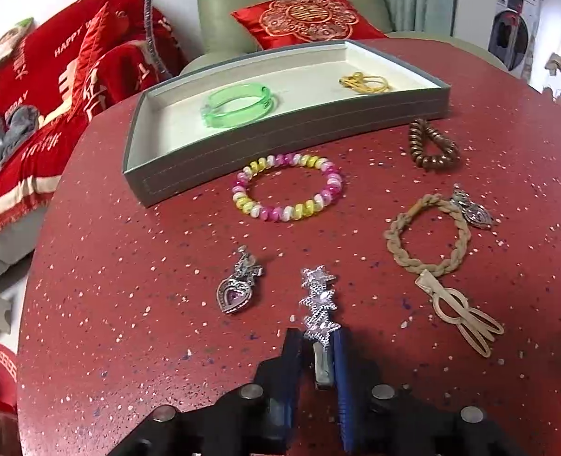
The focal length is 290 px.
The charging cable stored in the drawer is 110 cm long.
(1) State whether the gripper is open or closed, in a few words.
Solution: Nearly closed, with a narrow gap.
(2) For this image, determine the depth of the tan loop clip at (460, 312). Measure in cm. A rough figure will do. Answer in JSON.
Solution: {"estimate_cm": 12}
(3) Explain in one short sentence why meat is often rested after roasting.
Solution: Resting helps the meat hold on to its juices when it is cut.
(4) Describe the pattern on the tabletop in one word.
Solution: Speckled
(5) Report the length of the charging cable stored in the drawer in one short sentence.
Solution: The charging cable is 110 cm long.
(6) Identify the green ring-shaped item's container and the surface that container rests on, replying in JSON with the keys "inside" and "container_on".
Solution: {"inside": "tray", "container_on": "table"}
